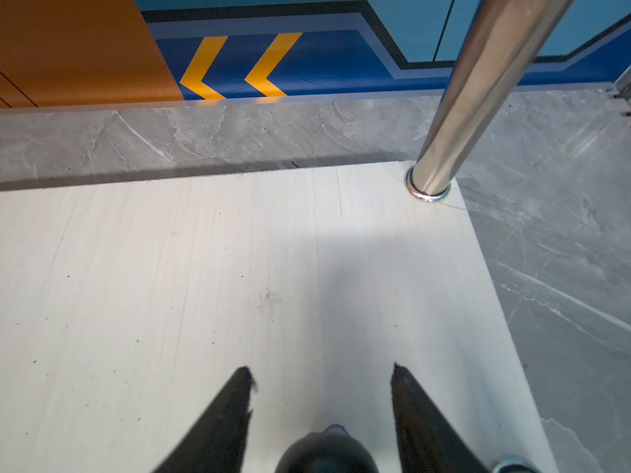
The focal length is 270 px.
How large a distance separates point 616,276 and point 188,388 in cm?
32.6

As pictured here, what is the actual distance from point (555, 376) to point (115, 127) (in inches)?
18.59

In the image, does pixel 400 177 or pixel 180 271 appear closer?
pixel 180 271

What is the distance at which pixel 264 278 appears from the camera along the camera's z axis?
0.160 metres

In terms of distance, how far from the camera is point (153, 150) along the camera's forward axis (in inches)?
11.54

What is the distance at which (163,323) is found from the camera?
15.2 cm

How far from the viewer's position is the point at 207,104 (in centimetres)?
32.1

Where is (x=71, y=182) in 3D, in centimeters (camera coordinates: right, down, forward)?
(-25.3, -5.3, 28.0)

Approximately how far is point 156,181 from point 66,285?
0.080m

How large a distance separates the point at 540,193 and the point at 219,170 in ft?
1.047

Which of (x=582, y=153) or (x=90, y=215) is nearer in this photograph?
(x=90, y=215)

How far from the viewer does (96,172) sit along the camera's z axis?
284mm

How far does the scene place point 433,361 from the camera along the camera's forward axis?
13.7 cm

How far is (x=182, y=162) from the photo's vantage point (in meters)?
0.284

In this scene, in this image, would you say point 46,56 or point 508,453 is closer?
point 508,453

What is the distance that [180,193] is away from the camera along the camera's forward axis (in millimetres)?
187

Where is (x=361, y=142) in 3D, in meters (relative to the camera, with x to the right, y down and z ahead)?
(0.050, -0.096, 0.285)

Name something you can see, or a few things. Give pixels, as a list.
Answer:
- black figurine [326,450]
